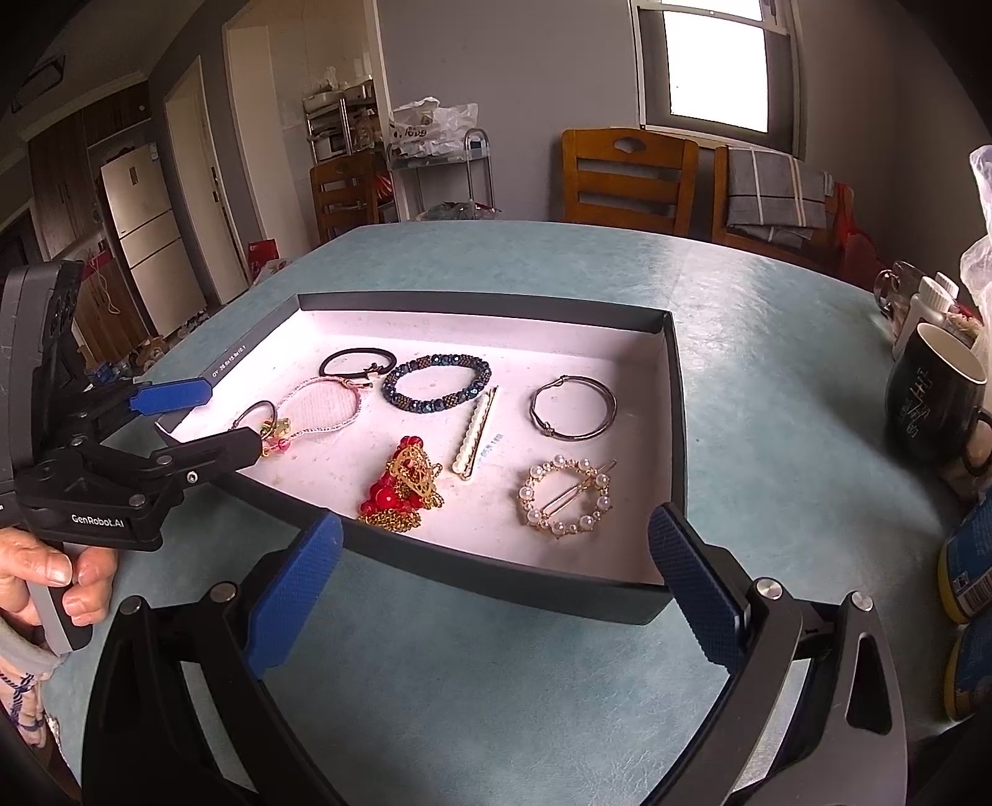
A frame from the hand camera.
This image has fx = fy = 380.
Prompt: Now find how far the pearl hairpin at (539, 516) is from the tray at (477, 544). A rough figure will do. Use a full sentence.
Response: Taking depth into account, the tray at (477, 544) and the pearl hairpin at (539, 516) are 3 centimetres apart.

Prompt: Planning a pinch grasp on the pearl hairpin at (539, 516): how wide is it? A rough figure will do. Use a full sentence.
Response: The estimated width of the pearl hairpin at (539, 516) is 4 centimetres.

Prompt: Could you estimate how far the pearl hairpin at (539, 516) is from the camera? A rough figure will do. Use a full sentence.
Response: In camera coordinates, the pearl hairpin at (539, 516) has a depth of 15 centimetres.

